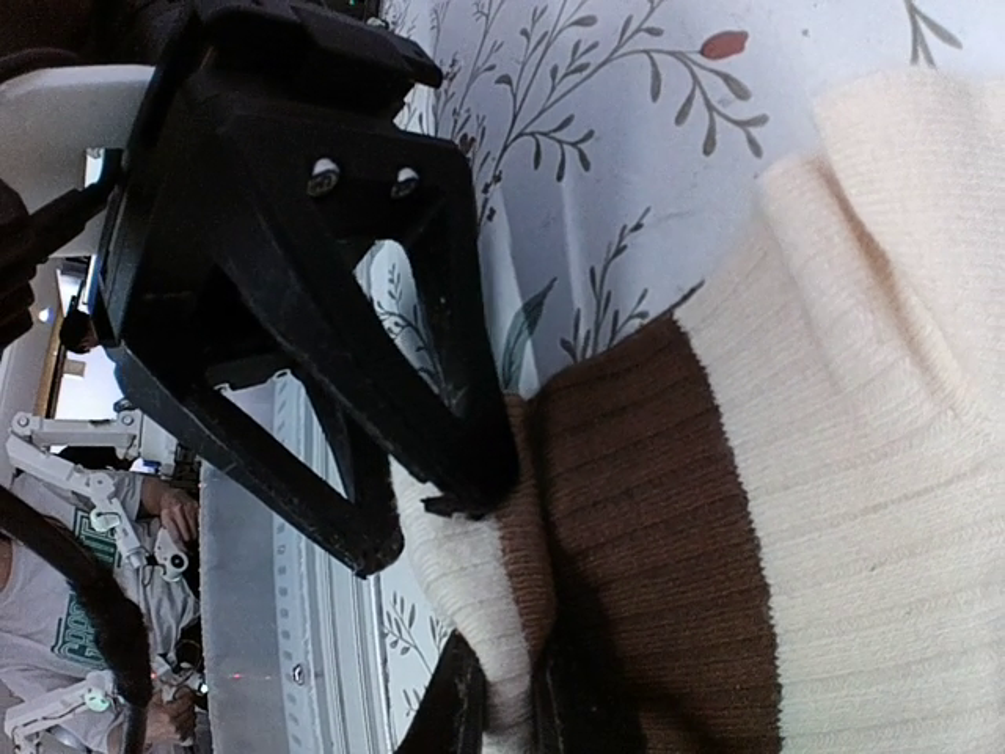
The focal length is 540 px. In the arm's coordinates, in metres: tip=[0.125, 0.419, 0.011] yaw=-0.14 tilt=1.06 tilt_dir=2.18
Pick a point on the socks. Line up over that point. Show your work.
Socks: pixel (471, 583)
Where the gripper would land: (533, 643)
Offset right in the image ≈ 0.007 m, ignoring height (the point only appears left of the landing spot because of the viewpoint)
Offset up in the image ≈ 0.014 m
Image right, in the arm's axes = (cos(yaw), sin(yaw)) = (cos(-0.14), sin(-0.14)) = (0.990, -0.140)
Image up, in the arm's axes = (-sin(yaw), cos(yaw)) = (0.140, 0.990)
Move = offset right × image right + offset up × image up = 0.007 × (0.990, -0.140) + 0.014 × (0.140, 0.990) = (0.009, 0.013) m
Target = tip + move = (0.125, 0.419) + (0.009, 0.013) = (0.134, 0.432) m
Distance to move = √(0.009² + 0.013²) = 0.016 m
Lined up to begin with (within 0.02 m)? 0.016 < 0.02, so yes
